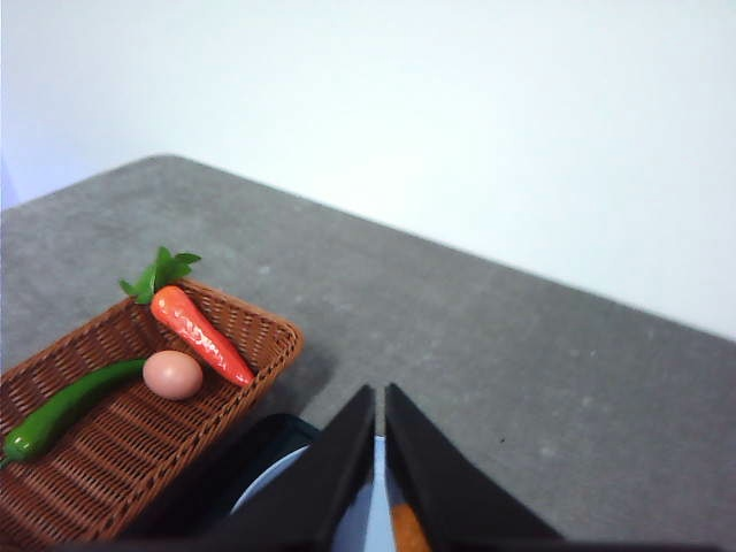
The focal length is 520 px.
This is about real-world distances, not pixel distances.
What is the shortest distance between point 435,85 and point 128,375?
1.598 feet

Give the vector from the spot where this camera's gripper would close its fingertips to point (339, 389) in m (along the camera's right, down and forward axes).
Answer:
(-0.039, 0.087, 0.402)

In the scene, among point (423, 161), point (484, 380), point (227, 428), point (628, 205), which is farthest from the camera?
point (423, 161)

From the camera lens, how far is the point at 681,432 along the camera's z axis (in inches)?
19.45

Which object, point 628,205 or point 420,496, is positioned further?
point 628,205

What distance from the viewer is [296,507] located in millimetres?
71

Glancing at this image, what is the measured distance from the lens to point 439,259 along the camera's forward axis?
731mm

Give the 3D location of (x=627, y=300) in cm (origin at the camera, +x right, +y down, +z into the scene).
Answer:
(31.8, 3.3, 66.3)

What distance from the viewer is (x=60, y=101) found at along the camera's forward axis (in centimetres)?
109.7

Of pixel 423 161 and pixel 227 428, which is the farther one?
pixel 423 161

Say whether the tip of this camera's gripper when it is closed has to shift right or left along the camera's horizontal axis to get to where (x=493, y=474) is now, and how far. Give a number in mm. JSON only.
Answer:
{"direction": "right", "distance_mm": 100}

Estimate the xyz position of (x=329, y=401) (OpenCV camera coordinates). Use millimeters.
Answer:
(-47, 126, 511)

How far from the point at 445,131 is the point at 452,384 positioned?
1.113 feet

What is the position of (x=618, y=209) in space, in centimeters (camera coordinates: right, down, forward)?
(28.6, -7.7, 61.8)

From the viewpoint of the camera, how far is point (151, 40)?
88.0cm

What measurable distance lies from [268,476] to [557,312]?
40.1 cm

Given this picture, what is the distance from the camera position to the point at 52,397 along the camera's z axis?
17.79 inches

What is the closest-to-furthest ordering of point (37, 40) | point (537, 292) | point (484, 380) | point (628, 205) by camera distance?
point (484, 380)
point (628, 205)
point (537, 292)
point (37, 40)

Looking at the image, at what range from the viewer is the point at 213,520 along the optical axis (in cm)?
40.6

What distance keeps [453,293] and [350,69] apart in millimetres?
340

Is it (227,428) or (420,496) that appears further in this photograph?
(227,428)

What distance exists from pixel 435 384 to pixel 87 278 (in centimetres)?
46.0

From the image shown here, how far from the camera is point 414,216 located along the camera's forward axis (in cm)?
77.9

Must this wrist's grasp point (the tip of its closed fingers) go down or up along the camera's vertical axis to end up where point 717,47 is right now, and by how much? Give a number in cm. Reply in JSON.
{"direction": "up", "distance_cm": 24.6}

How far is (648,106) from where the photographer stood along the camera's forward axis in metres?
0.55

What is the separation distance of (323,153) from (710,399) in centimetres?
59.8

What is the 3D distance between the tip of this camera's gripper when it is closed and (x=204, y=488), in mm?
363
